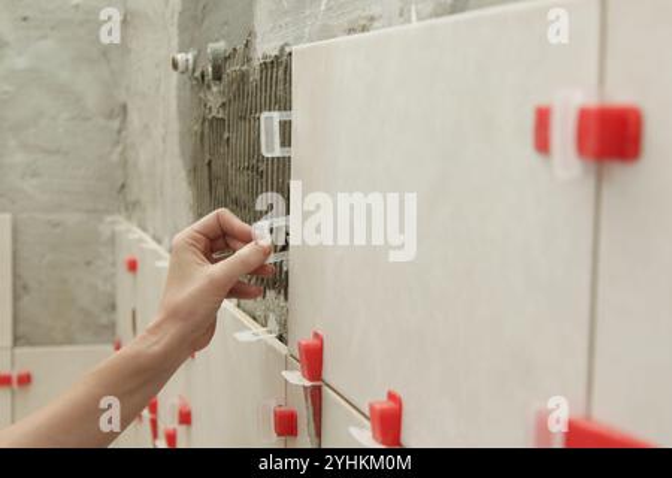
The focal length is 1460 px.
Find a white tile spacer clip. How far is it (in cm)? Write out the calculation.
Location: (566, 133)
Endpoints: (565, 179), (568, 90)
Span in the image = sqrt((568 - 565)^2 + (179 - 90)^2) = 89 px
Physical span: about 3.8 cm
Distance = focal length * physical span / span in the image = 1460 * 3.8 / 89 = 62.3 cm
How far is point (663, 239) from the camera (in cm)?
59.3
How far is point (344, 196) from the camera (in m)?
0.829
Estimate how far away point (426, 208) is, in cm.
73.2
